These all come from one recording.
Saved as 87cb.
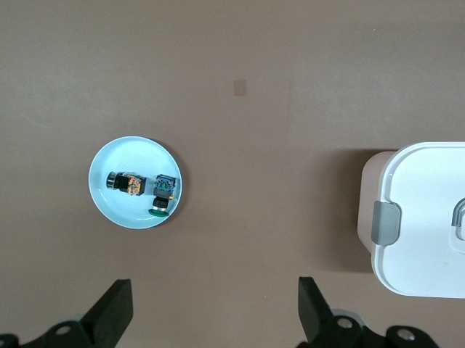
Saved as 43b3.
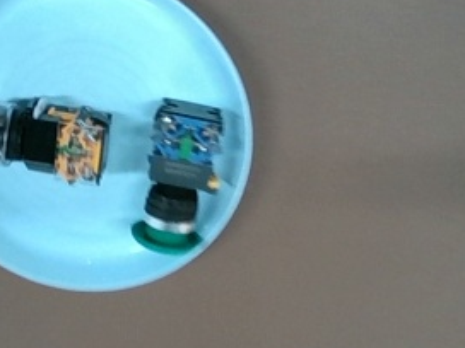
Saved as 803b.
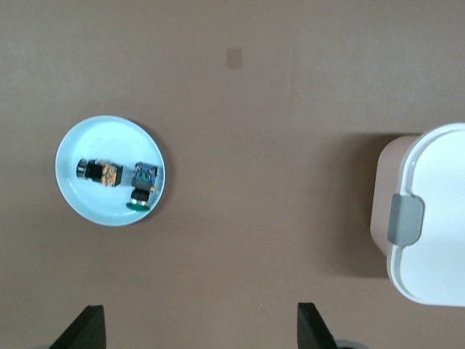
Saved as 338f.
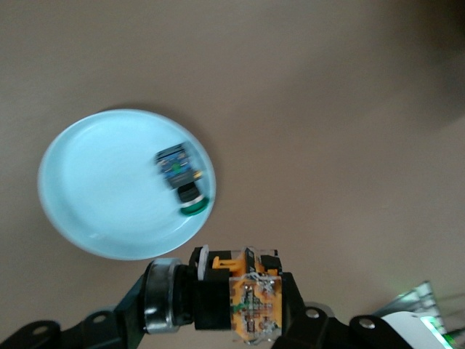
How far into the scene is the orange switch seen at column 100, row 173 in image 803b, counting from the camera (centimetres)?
52.3
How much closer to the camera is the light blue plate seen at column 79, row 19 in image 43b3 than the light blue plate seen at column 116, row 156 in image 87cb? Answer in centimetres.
21.6
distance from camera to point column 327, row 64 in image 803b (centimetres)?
51.9
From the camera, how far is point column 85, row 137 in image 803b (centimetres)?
54.0
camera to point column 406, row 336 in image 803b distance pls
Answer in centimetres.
59.6
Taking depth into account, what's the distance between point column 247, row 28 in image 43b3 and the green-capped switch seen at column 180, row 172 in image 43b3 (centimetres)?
8.3
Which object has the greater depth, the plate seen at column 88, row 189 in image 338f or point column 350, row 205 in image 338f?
point column 350, row 205 in image 338f
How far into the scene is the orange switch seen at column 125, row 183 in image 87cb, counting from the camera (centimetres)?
53.6
